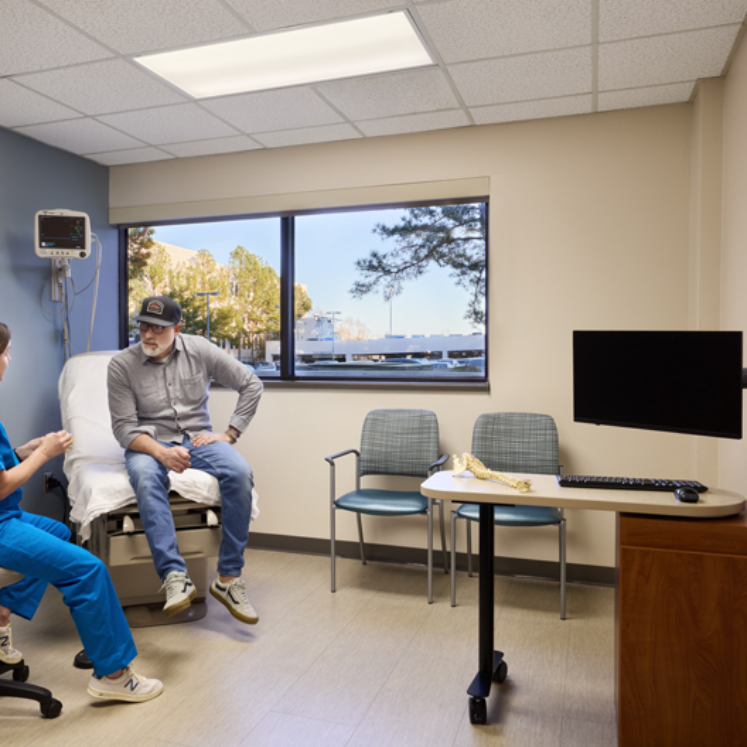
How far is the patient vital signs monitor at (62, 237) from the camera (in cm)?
407.8
